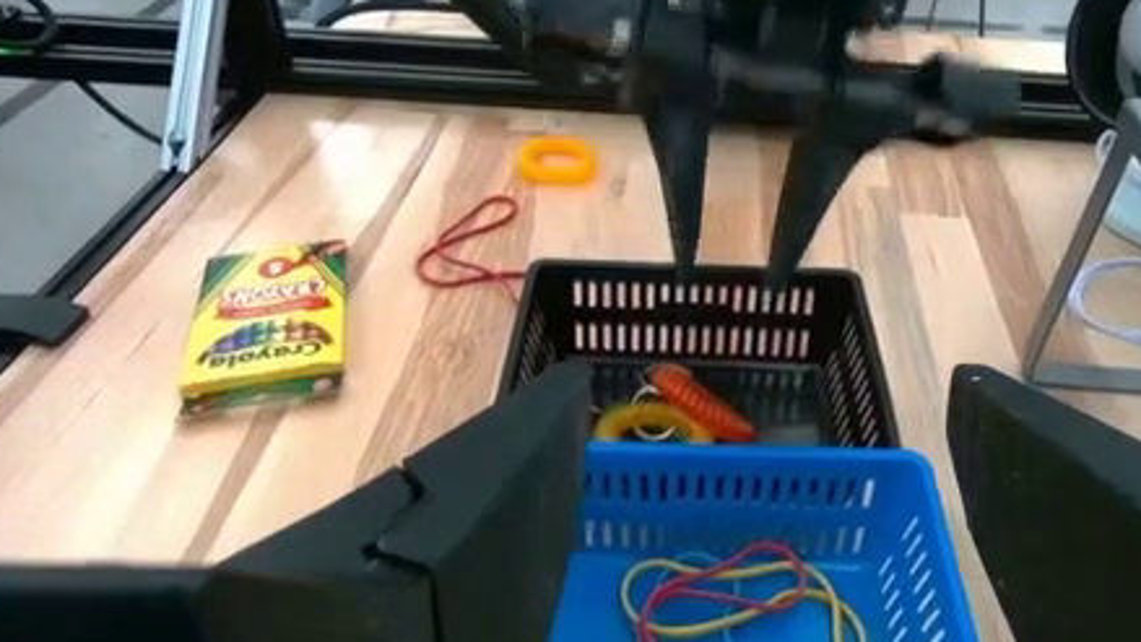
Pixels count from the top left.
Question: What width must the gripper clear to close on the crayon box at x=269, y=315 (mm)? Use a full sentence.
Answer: Width-wise, the crayon box at x=269, y=315 comes in at 74 mm.

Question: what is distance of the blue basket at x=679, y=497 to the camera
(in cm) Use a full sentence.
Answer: The distance from the camera to the blue basket at x=679, y=497 is 32.1 cm.

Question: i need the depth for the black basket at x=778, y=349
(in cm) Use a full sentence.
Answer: In camera coordinates, the black basket at x=778, y=349 has a depth of 41.6 cm.

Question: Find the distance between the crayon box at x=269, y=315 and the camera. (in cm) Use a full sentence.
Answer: Measured from the camera, the crayon box at x=269, y=315 is 42.1 cm away.

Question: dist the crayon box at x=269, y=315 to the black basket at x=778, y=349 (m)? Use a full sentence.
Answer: A straight line from the crayon box at x=269, y=315 to the black basket at x=778, y=349 would be 0.255 m long.

